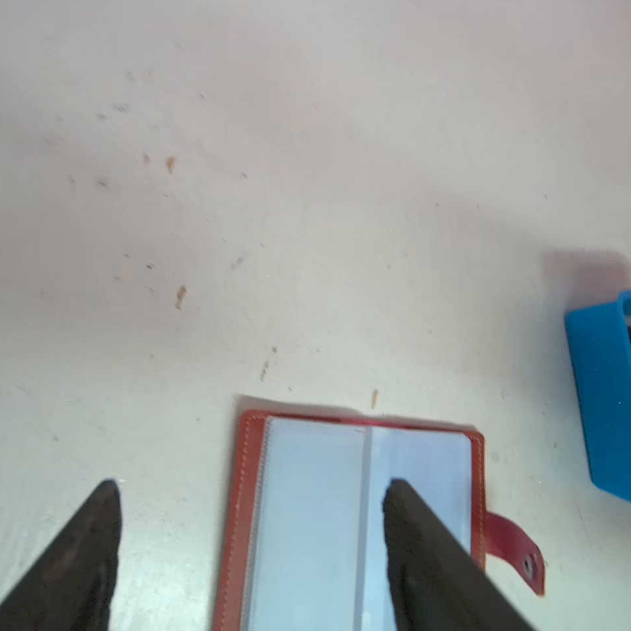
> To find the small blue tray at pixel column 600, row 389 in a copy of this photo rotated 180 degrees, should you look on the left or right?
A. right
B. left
B. left
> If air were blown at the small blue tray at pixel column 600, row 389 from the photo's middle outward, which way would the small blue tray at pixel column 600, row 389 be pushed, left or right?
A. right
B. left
A. right
